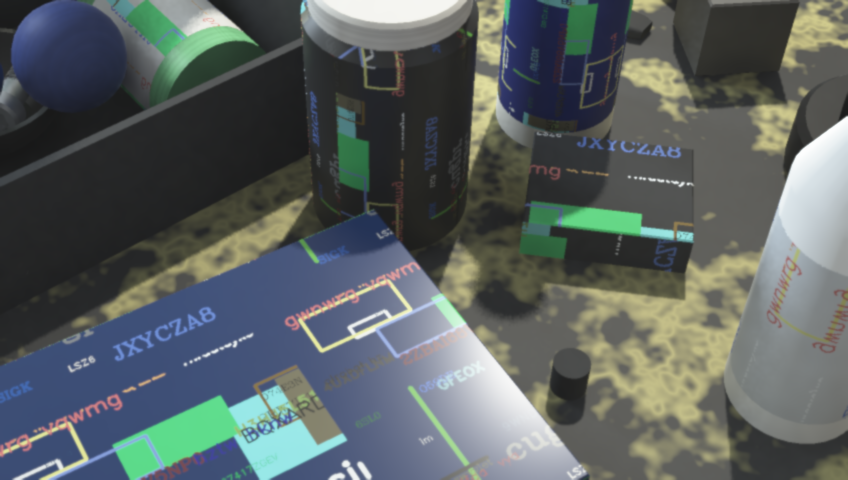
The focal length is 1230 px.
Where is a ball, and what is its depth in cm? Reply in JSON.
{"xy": [69, 56], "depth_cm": 59.8}
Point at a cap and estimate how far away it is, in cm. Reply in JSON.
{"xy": [570, 374], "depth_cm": 55.0}
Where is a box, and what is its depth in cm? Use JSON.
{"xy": [609, 202], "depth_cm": 61.4}
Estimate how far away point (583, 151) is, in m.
0.639
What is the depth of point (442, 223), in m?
0.612
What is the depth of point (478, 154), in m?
0.672
